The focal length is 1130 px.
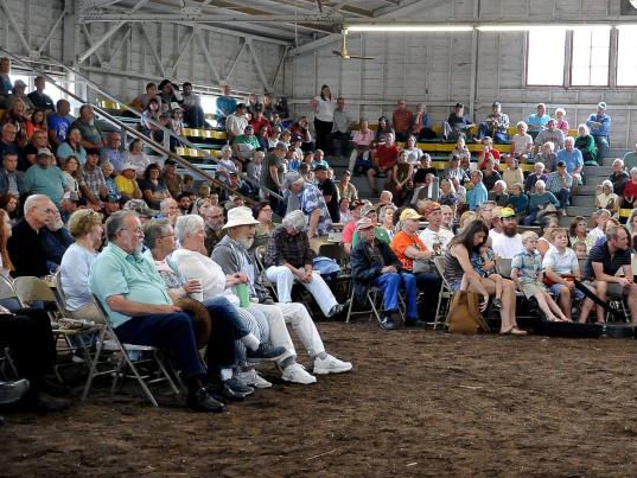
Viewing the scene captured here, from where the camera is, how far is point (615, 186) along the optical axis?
58.0 feet

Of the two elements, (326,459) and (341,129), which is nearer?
(326,459)

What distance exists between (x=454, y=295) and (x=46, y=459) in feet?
18.7

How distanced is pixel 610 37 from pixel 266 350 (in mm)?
15994

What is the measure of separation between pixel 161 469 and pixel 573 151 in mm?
15093

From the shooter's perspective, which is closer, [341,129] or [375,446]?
[375,446]

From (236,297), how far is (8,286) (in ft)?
4.45

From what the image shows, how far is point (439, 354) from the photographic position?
8.67 meters

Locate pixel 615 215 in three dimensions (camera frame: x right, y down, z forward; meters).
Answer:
(4.27, -0.35, 16.08)

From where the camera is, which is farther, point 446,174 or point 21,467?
point 446,174

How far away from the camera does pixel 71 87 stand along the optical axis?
61.0 feet

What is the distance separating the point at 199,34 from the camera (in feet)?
69.5

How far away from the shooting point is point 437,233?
11.9 m

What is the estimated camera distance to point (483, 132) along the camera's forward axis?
69.6 feet

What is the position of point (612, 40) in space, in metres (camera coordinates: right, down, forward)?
(5.57, -3.76, 21.22)

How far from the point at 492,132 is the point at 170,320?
15.5m

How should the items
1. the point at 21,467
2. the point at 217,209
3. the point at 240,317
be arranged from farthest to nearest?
1. the point at 217,209
2. the point at 240,317
3. the point at 21,467

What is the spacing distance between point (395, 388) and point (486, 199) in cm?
1084

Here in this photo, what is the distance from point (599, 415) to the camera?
6.17 metres

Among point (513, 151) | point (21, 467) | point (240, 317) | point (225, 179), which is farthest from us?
point (513, 151)

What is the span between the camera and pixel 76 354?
7595 millimetres

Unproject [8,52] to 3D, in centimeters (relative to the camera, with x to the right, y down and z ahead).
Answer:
(-458, -276, 1738)

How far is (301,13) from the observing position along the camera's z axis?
17.5 meters
